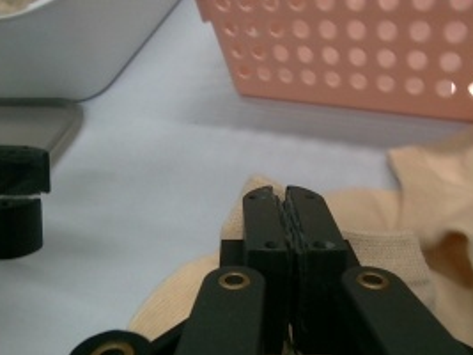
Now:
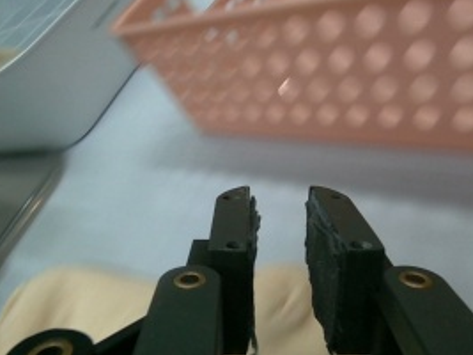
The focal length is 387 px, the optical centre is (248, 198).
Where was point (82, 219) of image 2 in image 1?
[116, 166]
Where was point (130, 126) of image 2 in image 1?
[156, 85]
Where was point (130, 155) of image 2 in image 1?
[162, 111]
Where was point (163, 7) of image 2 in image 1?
out of view
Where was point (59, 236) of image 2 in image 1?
[91, 182]
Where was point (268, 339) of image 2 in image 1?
hidden
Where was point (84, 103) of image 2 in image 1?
[107, 57]
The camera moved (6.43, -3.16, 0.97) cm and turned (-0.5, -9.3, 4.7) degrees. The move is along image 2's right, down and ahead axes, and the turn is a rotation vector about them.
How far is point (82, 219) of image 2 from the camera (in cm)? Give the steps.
In image 1: (116, 166)
Lens distortion: small
With the camera's turn undone = (116, 166) rotated by (0.5, 9.3, -4.7) degrees = (181, 172)
Shift in x = 181 - 82 = 99 px
Pixels from centre = 181 - 248 = -67 px
Depth = (focal length * move right - pixels from centre * move ahead) / shift = (387 * 6.43 - (-67) * 0.97) / 99 = (2488.41 - (-64.99)) / 99 = 2553.4 / 99 = 25.8 cm
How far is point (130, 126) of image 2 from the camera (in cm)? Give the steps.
In image 1: (156, 85)
Lens distortion: small
With the camera's turn undone = (156, 85) rotated by (0.5, 9.3, -4.7) degrees = (211, 90)
Shift in x = 211 - 130 = 81 px
Pixels from centre = 211 - 248 = -37 px
Depth = (focal length * move right - pixels from centre * move ahead) / shift = (387 * 6.43 - (-37) * 0.97) / 81 = (2488.41 - (-35.89)) / 81 = 2524.3 / 81 = 31.2 cm
